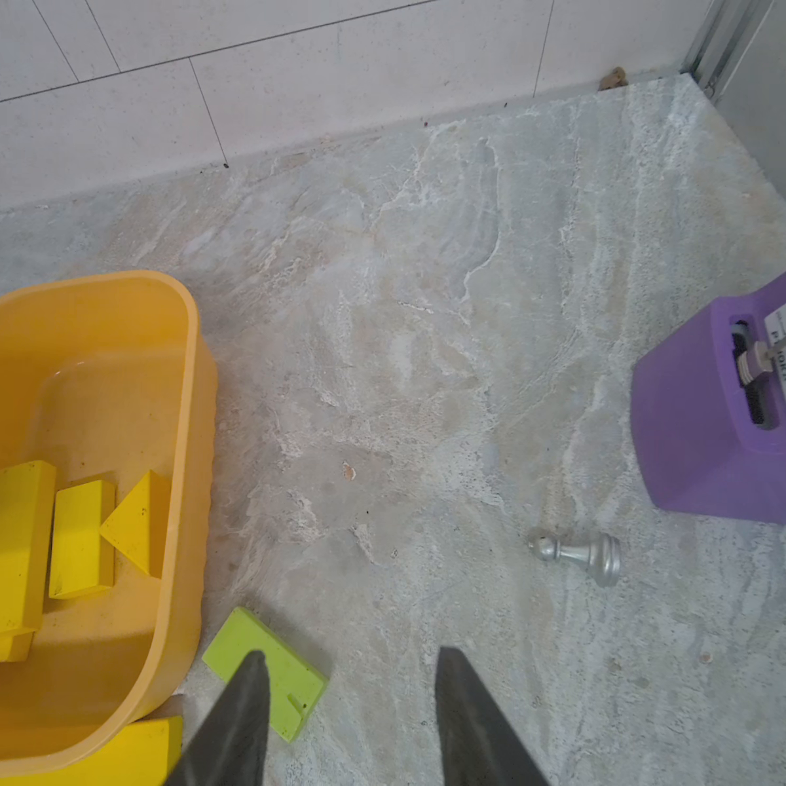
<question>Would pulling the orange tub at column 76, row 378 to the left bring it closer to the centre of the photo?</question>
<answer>No</answer>
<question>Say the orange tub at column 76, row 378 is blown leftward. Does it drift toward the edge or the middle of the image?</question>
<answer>The edge</answer>
